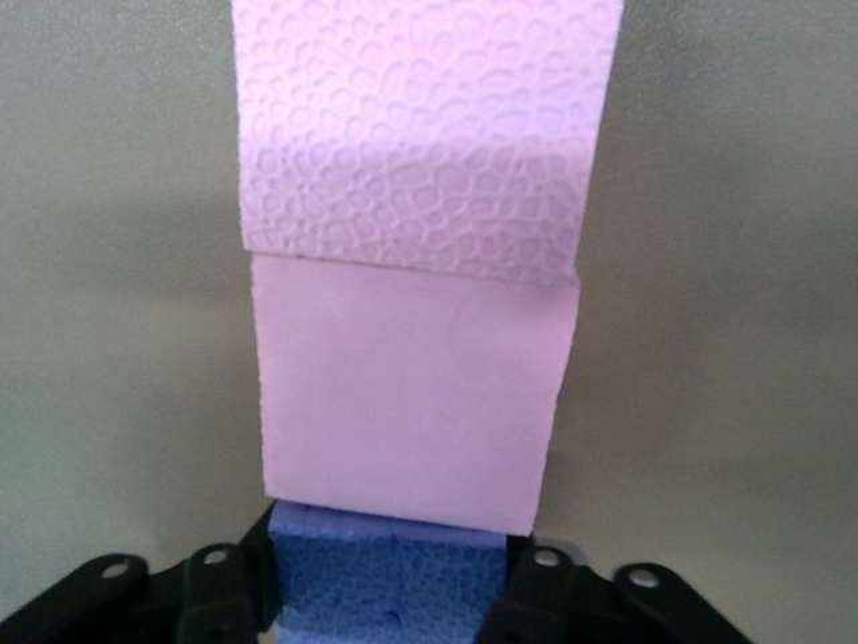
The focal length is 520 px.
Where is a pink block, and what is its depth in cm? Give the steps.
Position in the image: (412, 383)
Edges: (262, 383), (554, 408)
Size in the image = √((554 − 262)² + (408 − 383)²) = 293 px
Physical size ≈ 6.2 cm
Depth = focal length × physical size / size in the image = 520 × 6.2 / 293 = 11.0 cm
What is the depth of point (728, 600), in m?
0.18
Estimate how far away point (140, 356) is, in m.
0.18
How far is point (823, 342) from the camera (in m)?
0.15
